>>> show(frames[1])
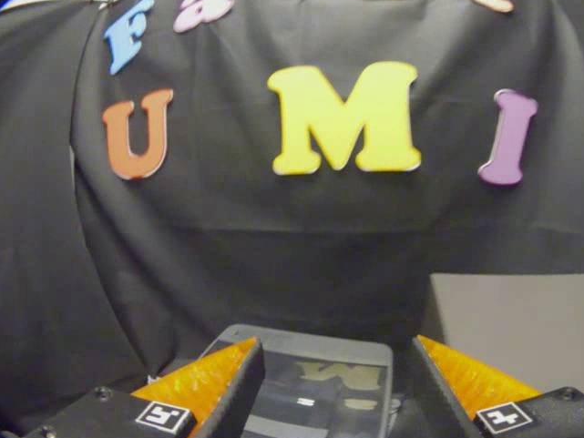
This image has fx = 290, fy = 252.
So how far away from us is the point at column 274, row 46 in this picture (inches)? roughly 26.0 inches
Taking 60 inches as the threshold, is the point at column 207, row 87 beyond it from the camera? nope
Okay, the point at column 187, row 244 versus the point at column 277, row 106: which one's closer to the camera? the point at column 277, row 106
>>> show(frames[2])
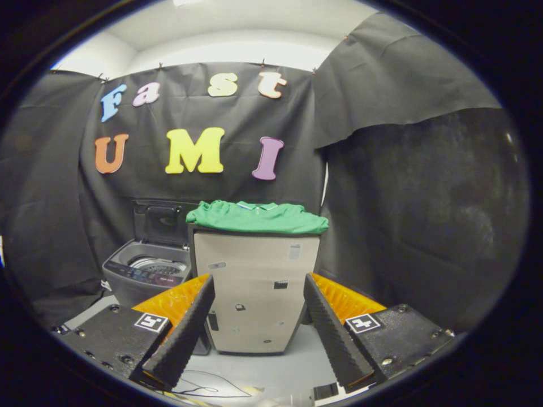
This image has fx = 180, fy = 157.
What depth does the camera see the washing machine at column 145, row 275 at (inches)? roughly 19.2 inches
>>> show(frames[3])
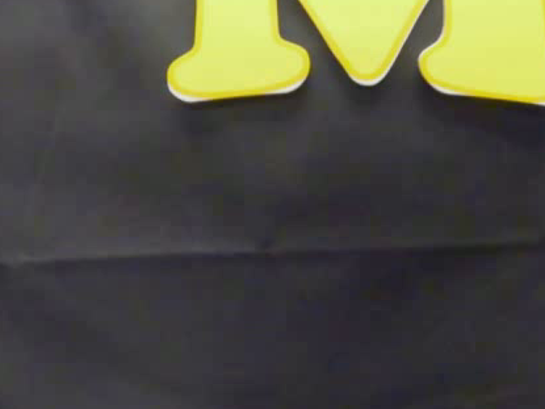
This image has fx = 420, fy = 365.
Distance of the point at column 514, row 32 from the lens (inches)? roughly 12.7 inches
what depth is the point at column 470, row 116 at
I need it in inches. roughly 14.5 inches
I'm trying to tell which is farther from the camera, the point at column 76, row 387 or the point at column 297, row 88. the point at column 76, row 387
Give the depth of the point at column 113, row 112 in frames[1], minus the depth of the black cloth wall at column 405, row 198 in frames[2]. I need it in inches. 13.2 inches
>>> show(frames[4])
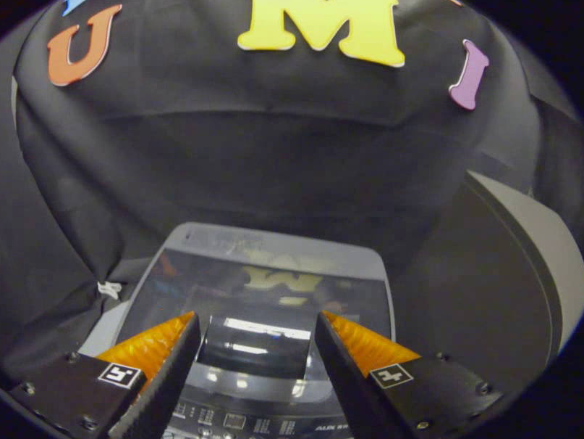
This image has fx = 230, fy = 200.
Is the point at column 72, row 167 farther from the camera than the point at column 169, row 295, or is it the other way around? the point at column 72, row 167
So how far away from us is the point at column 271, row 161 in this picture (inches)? roughly 22.5 inches
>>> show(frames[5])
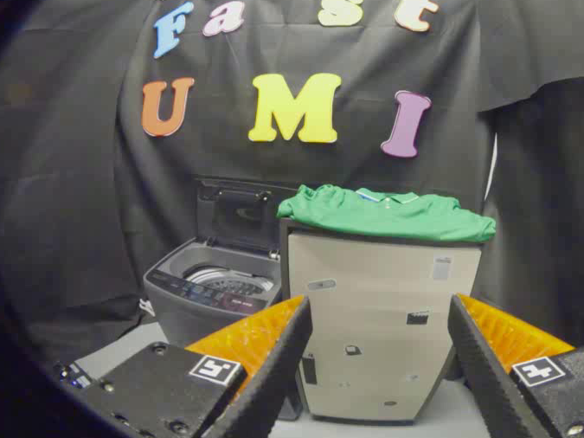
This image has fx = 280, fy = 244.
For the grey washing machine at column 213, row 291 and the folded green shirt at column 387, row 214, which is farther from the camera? the grey washing machine
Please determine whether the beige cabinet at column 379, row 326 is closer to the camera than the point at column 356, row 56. yep
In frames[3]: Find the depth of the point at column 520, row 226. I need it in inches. roughly 16.0 inches
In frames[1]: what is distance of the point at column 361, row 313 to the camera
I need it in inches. roughly 32.3 inches
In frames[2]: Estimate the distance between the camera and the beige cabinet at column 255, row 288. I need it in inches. roughly 20.6 inches
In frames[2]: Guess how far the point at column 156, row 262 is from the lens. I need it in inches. roughly 26.6 inches
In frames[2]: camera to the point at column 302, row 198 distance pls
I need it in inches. roughly 43.6 inches
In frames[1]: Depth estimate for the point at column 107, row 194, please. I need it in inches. roughly 34.9 inches
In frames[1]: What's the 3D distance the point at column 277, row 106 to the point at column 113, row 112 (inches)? roughly 25.0 inches
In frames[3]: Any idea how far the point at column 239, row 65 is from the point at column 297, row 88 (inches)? roughly 2.2 inches
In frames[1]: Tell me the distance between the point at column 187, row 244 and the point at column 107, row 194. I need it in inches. roughly 15.1 inches
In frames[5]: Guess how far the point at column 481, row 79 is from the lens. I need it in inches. roughly 29.8 inches
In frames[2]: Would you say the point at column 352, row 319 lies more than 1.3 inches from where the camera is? yep
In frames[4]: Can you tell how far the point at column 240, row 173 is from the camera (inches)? roughly 23.4 inches
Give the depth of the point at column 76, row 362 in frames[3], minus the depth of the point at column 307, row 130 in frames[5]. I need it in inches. -21.1 inches
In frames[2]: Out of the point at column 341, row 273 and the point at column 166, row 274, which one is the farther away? the point at column 341, row 273
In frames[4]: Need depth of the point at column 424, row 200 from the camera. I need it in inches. roughly 26.6 inches
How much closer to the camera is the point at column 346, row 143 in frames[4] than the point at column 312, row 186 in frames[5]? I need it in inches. 22.4 inches
